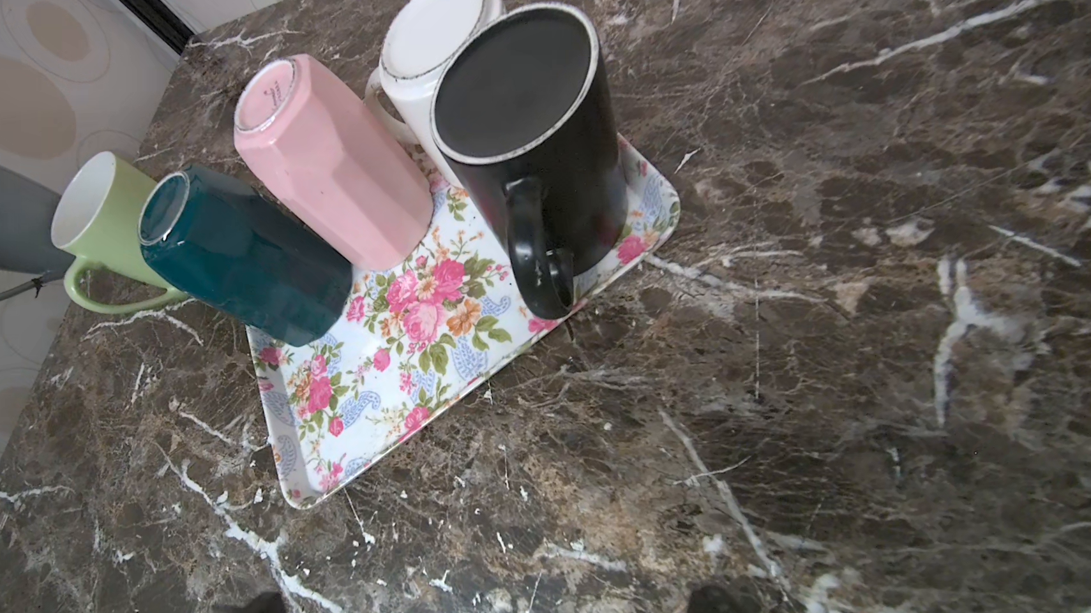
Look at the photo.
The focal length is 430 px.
Input: Where along the depth axis is the floral tray, counting from the camera (centimeters)?
Output: About 28.8 cm
Input: Before I pick it up, is the pink mug @ x=314, y=143 wider than 10 cm?
Output: No
Input: How much jaw opening does the black mug @ x=522, y=117 require (centimeters)?
Output: About 7.0 cm
Input: The black mug @ x=522, y=117 is how far from the camera (centimeters)?
Output: About 17.9 cm
